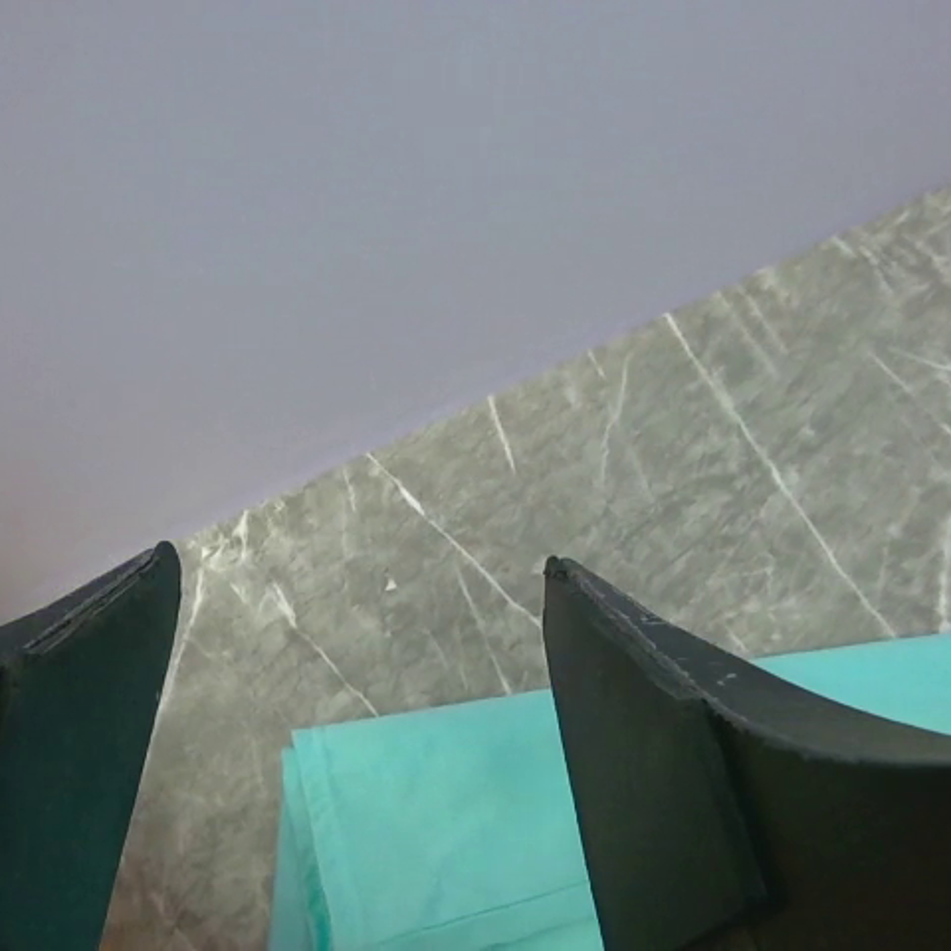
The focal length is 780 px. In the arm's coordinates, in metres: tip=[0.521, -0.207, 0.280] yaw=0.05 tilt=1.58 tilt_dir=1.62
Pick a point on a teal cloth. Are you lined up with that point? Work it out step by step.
Teal cloth: pixel (428, 823)
Spot straight below the gripper: (426, 880)
Error right in the picture ≈ 0.001 m
Error up in the picture ≈ 0.023 m
Picture right, in the arm's axes = (cos(yaw), sin(yaw)) = (cos(0.05), sin(0.05)) = (0.999, 0.050)
Picture up, in the arm's axes = (-sin(yaw), cos(yaw)) = (-0.050, 0.999)
Move = error right × picture right + error up × picture up = 0.001 × (0.999, 0.050) + 0.023 × (-0.050, 0.999) = (0.000, 0.023) m
New position = tip + move = (0.521, -0.207) + (0.000, 0.023) = (0.521, -0.184) m
Length of the move = √(0.000² + 0.023²) = 0.023 m
Lined up (within 0.02 m)? 0.023 ≥ 0.02, so no
